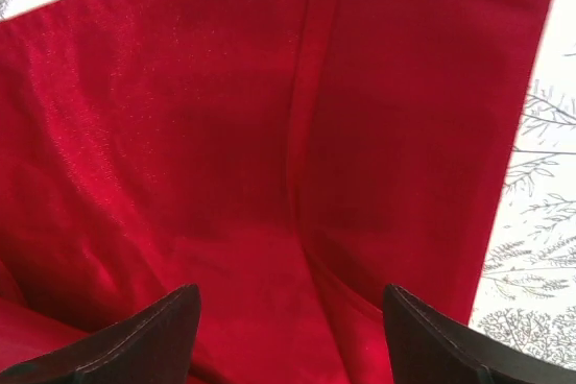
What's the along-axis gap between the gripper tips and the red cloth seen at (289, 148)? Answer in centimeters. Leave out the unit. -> 4.5
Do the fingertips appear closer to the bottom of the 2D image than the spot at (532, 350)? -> no
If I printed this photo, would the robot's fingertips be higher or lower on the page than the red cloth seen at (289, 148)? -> lower
